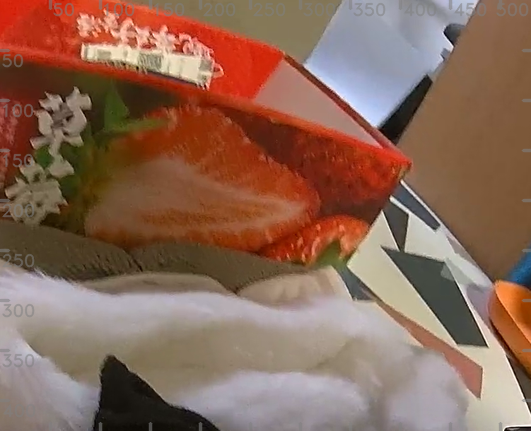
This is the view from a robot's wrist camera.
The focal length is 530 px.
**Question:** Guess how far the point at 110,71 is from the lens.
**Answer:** 260 mm

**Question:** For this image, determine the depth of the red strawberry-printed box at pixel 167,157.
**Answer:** 302 mm

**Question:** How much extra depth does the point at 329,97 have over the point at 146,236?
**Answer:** 142 mm

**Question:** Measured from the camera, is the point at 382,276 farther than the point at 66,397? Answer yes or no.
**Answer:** Yes

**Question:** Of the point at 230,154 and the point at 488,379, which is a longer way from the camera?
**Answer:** The point at 488,379

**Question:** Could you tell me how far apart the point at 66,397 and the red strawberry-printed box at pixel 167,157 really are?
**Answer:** 165 mm

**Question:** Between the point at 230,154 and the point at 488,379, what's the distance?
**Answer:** 320 mm

